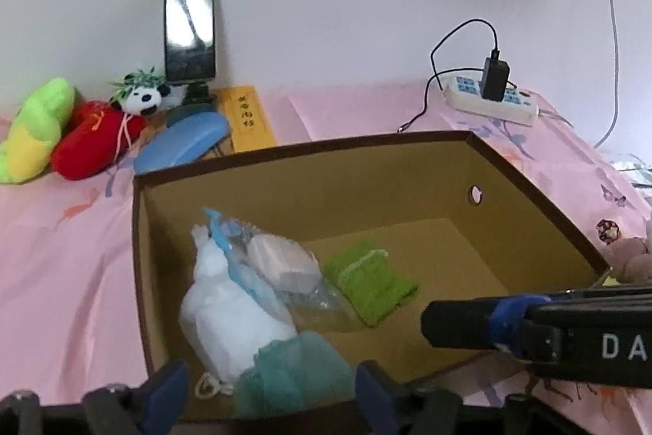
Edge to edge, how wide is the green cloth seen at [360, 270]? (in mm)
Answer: approximately 48 mm
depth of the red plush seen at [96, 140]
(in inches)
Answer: approximately 20.4 in
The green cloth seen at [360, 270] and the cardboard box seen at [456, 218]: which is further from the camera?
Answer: the cardboard box
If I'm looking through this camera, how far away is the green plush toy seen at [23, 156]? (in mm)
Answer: approximately 488 mm
